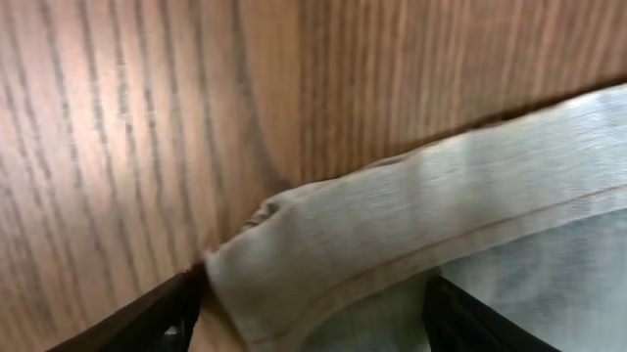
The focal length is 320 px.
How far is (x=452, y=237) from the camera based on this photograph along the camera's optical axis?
0.296 feet

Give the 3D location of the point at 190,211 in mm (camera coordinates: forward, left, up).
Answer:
(90, 35, -10)

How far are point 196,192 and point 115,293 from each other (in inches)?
1.66

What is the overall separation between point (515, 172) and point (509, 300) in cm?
4.2

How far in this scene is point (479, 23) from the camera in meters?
0.081

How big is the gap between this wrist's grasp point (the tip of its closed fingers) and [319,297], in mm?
4

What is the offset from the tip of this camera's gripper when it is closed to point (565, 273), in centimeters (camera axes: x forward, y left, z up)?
(0.3, -7.9, 0.4)

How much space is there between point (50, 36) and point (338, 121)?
0.075 m

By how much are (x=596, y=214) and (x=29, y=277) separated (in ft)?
0.548

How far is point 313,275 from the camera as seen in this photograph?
0.090 meters

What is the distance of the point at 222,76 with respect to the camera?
82 millimetres

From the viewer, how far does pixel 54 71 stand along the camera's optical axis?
8.0 cm

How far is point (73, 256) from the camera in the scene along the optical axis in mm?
92

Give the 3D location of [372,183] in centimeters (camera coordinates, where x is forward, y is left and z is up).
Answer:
(8.6, -1.6, -0.2)

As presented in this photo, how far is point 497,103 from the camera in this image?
0.086 m

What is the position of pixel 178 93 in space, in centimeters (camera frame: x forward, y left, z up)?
(8.2, 3.5, 2.2)

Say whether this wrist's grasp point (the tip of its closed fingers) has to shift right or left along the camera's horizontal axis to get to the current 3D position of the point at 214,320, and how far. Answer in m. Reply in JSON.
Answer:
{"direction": "left", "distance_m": 0.030}

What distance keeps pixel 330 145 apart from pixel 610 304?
0.106 meters

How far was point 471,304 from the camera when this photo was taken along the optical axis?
2.91 inches

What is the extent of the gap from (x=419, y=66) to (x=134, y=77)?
73mm

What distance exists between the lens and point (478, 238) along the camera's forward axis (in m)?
0.091
